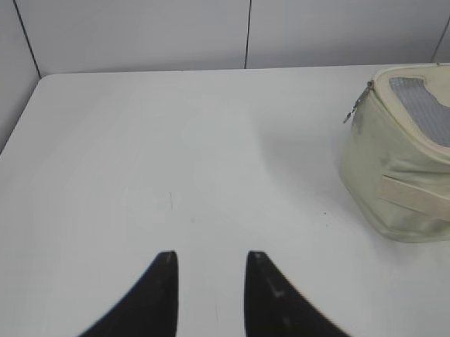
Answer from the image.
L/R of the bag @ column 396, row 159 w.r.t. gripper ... right
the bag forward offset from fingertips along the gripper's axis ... 263 millimetres
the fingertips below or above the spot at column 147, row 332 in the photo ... above
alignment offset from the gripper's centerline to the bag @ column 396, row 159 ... 188 millimetres right, then 48 millimetres down
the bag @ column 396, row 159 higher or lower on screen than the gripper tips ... higher
